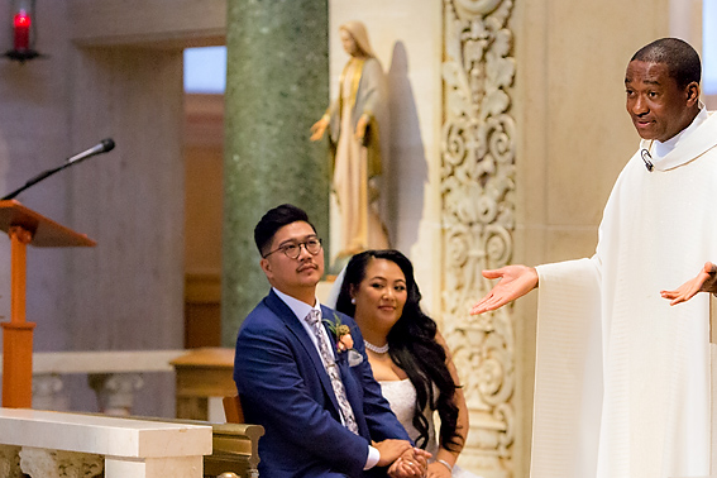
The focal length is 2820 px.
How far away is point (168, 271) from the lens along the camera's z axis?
66.3 feet

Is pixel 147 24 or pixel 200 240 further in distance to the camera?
pixel 200 240

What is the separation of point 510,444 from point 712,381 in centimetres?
631

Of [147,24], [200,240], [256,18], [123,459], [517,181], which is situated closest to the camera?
[123,459]

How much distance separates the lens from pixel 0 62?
19.4 m

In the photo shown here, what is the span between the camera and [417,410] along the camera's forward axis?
32.4 ft

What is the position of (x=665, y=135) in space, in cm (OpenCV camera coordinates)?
(77, -26, 701)

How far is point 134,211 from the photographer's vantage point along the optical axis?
65.1ft

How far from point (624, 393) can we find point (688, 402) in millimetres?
290

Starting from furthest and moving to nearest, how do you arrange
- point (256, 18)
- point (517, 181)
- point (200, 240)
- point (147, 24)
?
point (200, 240) → point (147, 24) → point (256, 18) → point (517, 181)

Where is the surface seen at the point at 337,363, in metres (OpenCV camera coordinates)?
(-0.07, 0.38, 8.68)

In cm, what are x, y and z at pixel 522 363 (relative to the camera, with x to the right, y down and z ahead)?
(76, 58, 1299)

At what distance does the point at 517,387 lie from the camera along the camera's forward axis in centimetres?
1294

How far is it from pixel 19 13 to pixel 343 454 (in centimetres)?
1129

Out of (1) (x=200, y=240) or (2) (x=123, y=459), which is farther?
(1) (x=200, y=240)

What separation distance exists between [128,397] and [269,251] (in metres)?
6.25

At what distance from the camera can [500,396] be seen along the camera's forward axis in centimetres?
1306

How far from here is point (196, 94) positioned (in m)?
25.9

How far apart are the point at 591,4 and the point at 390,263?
11.4 feet

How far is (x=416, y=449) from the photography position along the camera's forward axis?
8.72 meters

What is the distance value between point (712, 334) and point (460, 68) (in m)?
6.61

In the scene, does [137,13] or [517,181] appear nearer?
[517,181]

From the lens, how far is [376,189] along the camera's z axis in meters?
14.1
